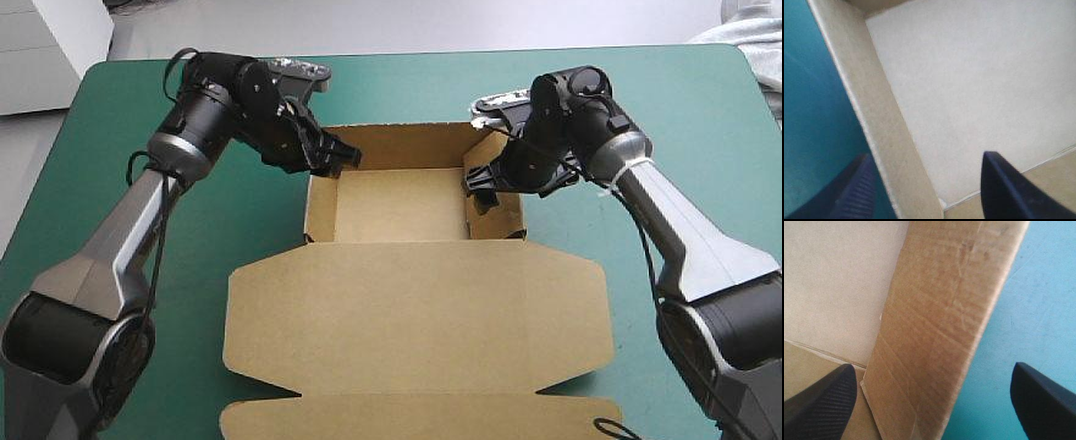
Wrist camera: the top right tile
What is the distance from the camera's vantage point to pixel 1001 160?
10.8 centimetres

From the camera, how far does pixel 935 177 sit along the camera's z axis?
26.4cm

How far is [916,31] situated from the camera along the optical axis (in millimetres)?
251

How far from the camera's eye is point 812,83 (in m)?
0.247

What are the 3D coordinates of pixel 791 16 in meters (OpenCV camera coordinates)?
(-0.110, -0.074, 0.239)

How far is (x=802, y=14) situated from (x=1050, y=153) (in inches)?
9.52

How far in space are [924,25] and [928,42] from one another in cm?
1.4

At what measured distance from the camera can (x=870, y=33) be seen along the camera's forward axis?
24.6 centimetres

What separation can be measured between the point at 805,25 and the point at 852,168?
18.1 centimetres

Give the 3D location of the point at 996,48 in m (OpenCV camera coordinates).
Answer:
(0.058, -0.053, 0.262)

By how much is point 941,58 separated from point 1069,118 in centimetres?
12.7

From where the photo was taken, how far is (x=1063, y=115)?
27.6 centimetres

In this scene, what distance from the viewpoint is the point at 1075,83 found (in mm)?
275

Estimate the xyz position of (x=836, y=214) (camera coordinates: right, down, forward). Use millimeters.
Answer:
(-23, 26, 77)

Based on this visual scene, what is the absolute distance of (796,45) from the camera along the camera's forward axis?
0.242 m

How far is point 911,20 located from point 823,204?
19.6cm

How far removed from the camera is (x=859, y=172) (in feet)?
0.325

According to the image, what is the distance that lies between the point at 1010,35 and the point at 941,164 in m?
0.127
